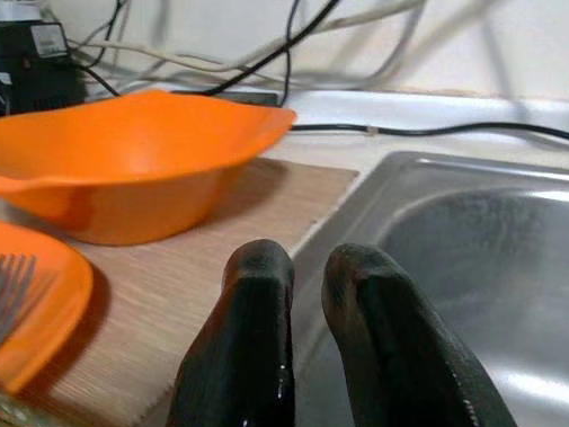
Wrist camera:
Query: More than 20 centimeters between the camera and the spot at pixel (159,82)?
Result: Yes.
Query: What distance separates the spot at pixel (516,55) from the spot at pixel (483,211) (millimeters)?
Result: 155 millimeters.
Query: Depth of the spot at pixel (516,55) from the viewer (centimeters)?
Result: 38.0 centimeters.
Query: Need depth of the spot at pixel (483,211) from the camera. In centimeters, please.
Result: 31.1 centimeters.
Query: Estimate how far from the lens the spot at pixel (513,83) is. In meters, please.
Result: 0.389 meters.
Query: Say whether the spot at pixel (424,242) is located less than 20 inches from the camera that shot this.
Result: Yes.
